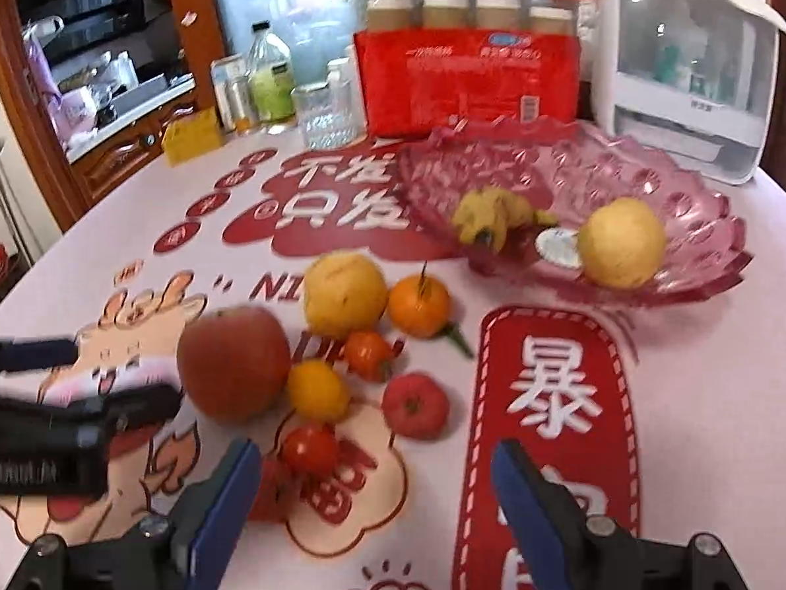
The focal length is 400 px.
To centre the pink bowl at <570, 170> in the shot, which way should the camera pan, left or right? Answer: Right
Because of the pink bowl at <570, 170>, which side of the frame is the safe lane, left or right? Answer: Left
